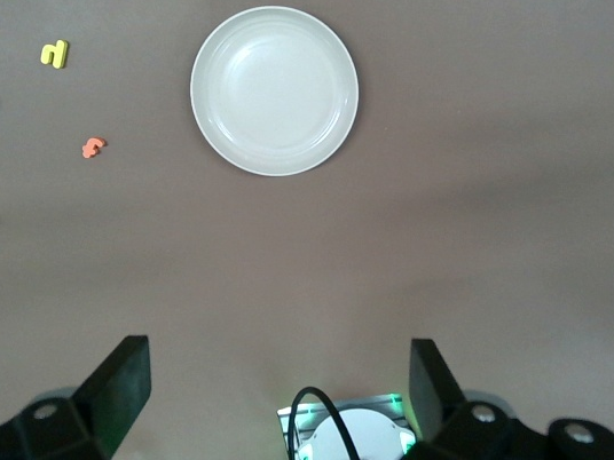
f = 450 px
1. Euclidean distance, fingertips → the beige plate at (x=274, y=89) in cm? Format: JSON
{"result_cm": 42}
